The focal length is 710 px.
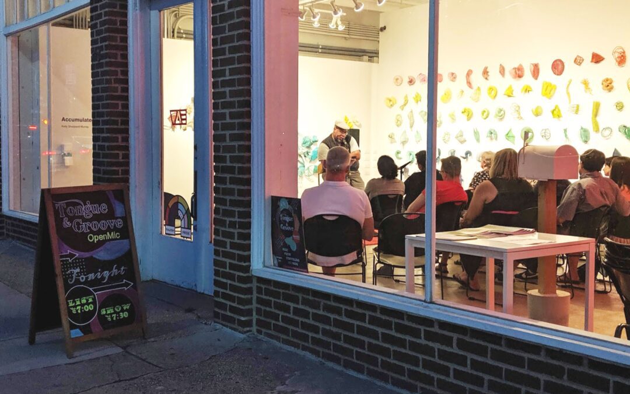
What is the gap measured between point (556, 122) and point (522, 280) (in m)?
2.35

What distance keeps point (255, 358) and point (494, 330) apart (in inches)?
74.9

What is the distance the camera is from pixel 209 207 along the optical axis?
674 centimetres

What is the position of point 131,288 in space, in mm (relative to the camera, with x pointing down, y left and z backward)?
(707, 1416, -5512)

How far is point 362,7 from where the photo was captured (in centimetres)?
992

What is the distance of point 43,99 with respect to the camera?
982 cm

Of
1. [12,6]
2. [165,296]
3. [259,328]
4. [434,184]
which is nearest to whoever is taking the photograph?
[434,184]

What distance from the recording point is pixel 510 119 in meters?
8.66

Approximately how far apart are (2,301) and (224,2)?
3.62 metres

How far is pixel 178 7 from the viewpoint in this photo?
7141 millimetres

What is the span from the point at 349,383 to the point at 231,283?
1509 mm

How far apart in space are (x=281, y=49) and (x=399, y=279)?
1.95 m

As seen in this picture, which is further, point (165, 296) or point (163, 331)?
point (165, 296)

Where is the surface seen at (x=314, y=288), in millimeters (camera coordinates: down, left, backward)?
(639, 6, -5016)

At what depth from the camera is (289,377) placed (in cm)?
466

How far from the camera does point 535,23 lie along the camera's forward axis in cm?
866

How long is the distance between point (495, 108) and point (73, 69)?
5343 mm

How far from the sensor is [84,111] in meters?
9.12

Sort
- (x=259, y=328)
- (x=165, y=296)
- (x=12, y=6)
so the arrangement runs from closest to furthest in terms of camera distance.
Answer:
(x=259, y=328) → (x=165, y=296) → (x=12, y=6)

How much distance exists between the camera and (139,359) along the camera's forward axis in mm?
5055

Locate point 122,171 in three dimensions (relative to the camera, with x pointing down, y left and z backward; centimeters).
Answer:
(-27, 199, -739)

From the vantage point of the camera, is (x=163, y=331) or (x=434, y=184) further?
(x=163, y=331)
